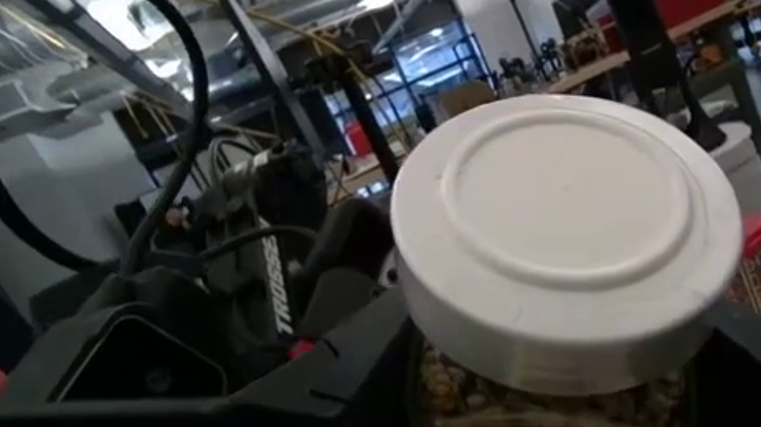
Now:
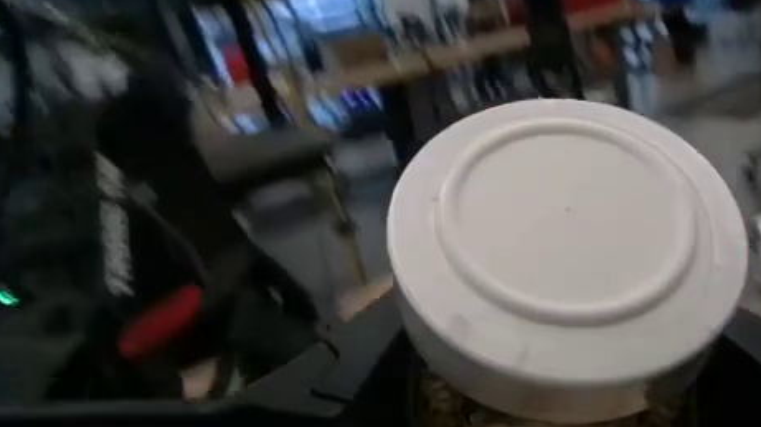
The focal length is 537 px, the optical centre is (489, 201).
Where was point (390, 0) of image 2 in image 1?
[489, 48]
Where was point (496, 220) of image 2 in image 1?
moved
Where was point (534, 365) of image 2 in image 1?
moved
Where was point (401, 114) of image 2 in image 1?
hidden
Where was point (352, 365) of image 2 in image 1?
on the gripper
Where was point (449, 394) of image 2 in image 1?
on the gripper
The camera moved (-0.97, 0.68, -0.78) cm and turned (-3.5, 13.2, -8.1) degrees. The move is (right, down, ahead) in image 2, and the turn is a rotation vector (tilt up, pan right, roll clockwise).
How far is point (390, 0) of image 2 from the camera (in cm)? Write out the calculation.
Match in image 1: (489, 48)
Lens distortion: small
Without the rotation = (489, 48) rotated by (3.5, -13.2, 8.1) degrees = (387, 1)
Shift in x = 387 - 390 = -3 px, too small to triangulate
Depth by eye: about 380.3 cm
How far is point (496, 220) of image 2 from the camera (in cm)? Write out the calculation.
Match in image 1: it moved, so can't triangulate
Depth by eye: about 7.1 cm
